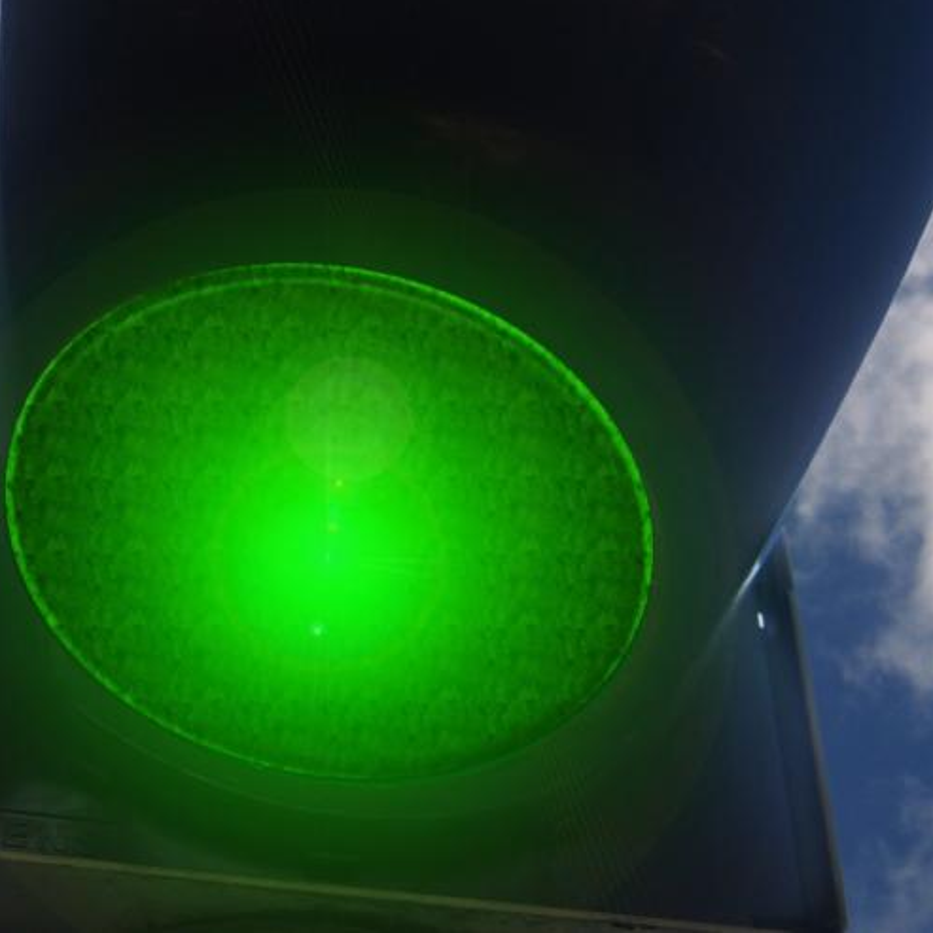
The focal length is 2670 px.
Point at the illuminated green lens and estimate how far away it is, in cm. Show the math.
Location: (330, 519)
Opposite edges: (12, 451), (642, 593)
Size in pixels = sqrt((642 - 12)**2 + (593 - 451)**2) = 646 px
Actual size ~ 19.6 cm
Distance from the camera = focal length * actual size / size in pixels = 2670 * 19.6 / 646 = 81.0 cm
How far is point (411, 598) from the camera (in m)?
0.82
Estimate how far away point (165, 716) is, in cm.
82.5
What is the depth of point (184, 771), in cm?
82.6
